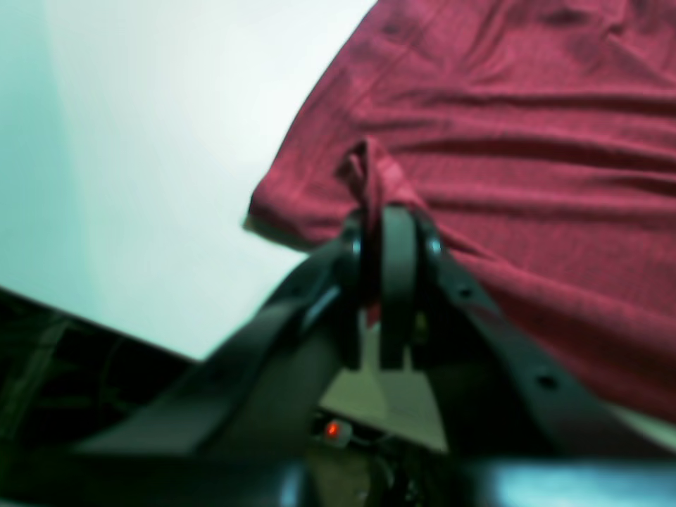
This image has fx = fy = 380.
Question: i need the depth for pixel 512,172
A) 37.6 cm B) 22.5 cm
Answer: B

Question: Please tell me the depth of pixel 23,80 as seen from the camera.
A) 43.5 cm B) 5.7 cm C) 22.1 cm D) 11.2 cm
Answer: C

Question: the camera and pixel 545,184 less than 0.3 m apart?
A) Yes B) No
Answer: A

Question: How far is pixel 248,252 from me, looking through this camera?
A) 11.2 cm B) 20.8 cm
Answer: B

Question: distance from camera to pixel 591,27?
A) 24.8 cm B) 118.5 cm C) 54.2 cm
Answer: A

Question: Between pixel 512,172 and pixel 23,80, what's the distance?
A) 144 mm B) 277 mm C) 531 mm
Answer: B

